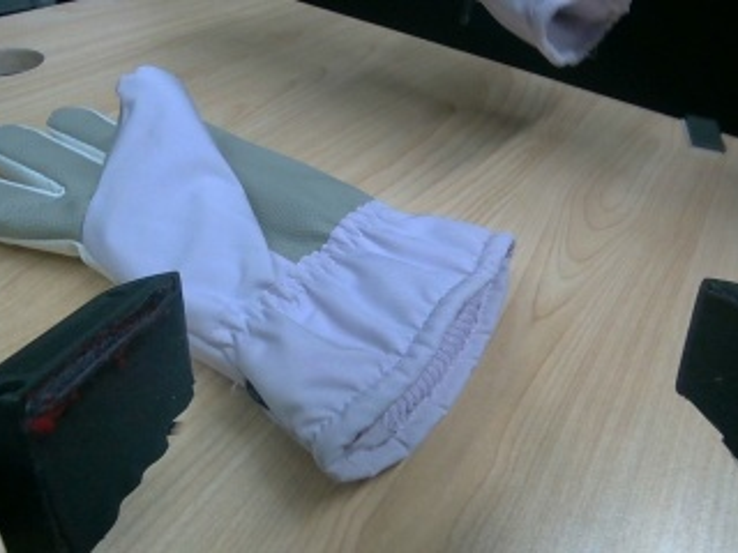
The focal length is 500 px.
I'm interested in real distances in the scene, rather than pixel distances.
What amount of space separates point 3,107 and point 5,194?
0.140 m

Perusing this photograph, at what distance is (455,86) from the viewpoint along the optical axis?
1.189 ft

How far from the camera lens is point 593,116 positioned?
0.340 metres

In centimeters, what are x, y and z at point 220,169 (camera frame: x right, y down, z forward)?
(-5.8, -4.2, 19.9)

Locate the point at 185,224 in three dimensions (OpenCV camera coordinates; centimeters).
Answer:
(-6.5, -1.8, 17.9)

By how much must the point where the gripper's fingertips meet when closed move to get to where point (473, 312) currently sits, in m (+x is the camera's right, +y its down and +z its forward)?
(0.025, 0.005, 0.069)

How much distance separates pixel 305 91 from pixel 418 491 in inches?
10.98

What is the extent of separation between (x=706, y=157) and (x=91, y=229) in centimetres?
34.2

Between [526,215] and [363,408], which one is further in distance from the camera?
[526,215]

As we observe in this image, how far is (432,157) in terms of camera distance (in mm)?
289

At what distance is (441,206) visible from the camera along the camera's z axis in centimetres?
25.6

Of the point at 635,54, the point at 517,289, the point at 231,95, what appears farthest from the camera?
the point at 635,54

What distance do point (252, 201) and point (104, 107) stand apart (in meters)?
0.178

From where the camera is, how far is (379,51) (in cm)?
40.0

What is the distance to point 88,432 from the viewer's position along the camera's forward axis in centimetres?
6.3

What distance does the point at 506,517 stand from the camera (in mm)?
146

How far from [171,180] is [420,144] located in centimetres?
15.7

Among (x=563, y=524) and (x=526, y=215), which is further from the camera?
(x=526, y=215)

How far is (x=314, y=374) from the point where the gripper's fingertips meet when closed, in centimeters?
4.1

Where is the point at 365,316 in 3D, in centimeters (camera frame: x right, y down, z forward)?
(-0.1, 1.2, 15.0)

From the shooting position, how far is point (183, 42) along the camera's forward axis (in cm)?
39.5

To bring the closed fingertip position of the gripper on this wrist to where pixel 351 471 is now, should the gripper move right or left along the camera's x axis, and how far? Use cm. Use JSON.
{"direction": "left", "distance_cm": 1.8}

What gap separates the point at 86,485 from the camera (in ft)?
0.206

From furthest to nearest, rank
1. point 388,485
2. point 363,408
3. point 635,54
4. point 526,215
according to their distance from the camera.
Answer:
point 635,54
point 526,215
point 388,485
point 363,408

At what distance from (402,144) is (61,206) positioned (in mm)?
180

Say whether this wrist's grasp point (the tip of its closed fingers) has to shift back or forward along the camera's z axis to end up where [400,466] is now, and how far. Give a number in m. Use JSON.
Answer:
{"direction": "forward", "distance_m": 0.043}
